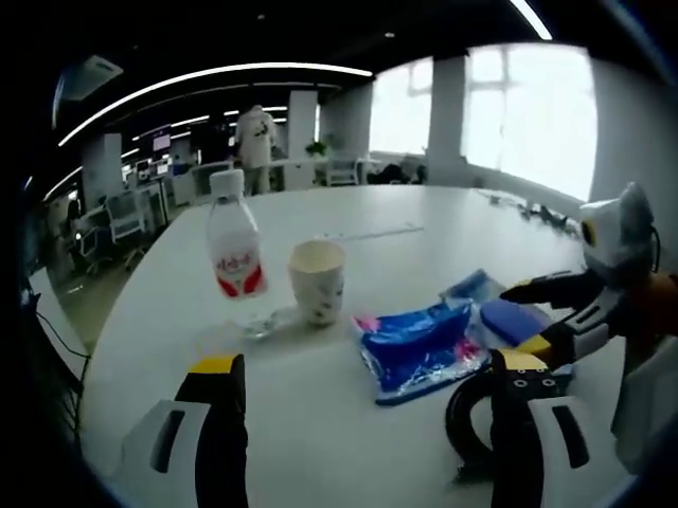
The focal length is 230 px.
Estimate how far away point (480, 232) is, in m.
0.583
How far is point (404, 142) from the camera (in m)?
3.318
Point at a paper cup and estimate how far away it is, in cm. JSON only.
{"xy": [316, 261], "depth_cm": 25.2}
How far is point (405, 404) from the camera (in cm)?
16.7
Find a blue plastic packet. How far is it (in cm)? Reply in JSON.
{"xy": [417, 351], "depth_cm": 20.7}
